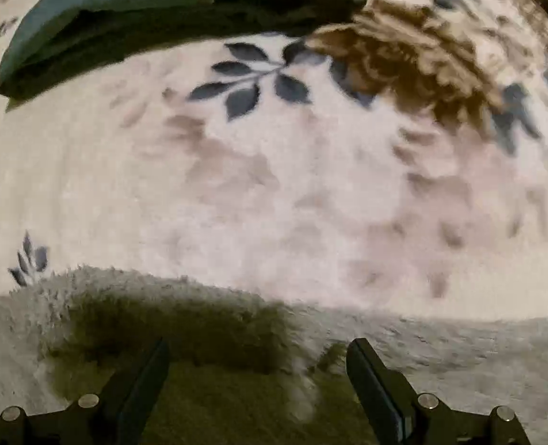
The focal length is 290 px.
(1) What's the camera's distance to the surface at (194, 132)? Reply in plain English.
Solution: Looking through the camera, the surface at (194, 132) is about 226 mm away.
(2) Report the depth value at the floral blanket at (253, 187). Reply in plain English.
Solution: The depth of the floral blanket at (253, 187) is 218 mm.
(3) How far away from the viewer does the surface at (394, 118) sit? Reply in plain English.
Solution: The image puts the surface at (394, 118) at a depth of 233 mm.
(4) how far the floral blanket at (253, 187) from the surface at (194, 132)
Reply in plain English.
Solution: Measured in 3D, the distance from the floral blanket at (253, 187) to the surface at (194, 132) is 69 mm.
(5) Tell me the distance from the viewpoint to the surface at (259, 242). Reply in plain English.
Solution: The z-distance from the camera to the surface at (259, 242) is 210 mm.
